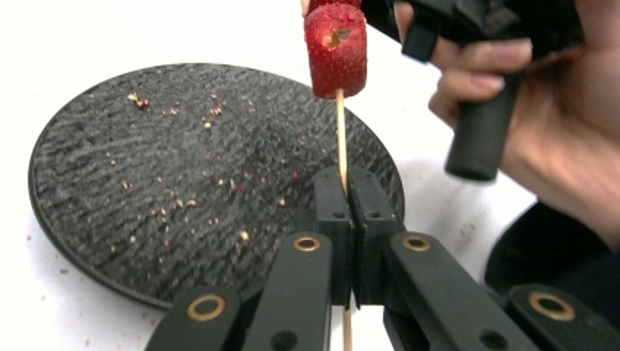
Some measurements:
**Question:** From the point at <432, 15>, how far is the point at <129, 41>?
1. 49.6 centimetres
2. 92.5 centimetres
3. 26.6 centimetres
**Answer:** 3

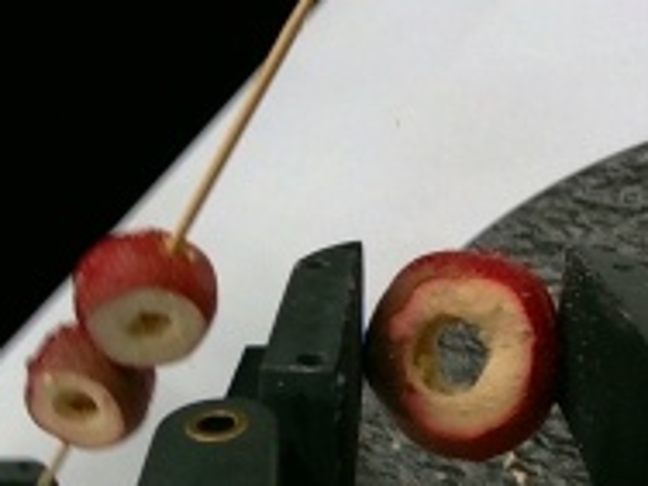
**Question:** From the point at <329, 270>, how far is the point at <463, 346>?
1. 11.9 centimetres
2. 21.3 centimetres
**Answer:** 1

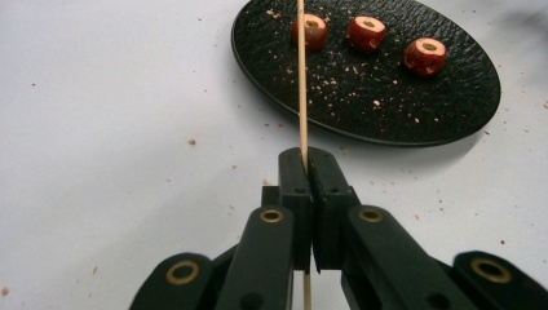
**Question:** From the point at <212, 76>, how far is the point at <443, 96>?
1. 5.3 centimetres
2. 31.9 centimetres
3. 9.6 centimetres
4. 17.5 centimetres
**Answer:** 4

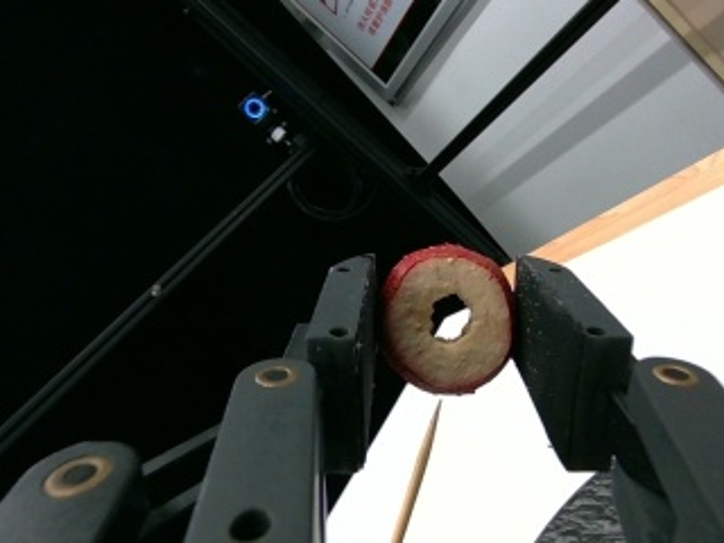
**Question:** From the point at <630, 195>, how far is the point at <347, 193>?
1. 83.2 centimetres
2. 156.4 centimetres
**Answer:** 1

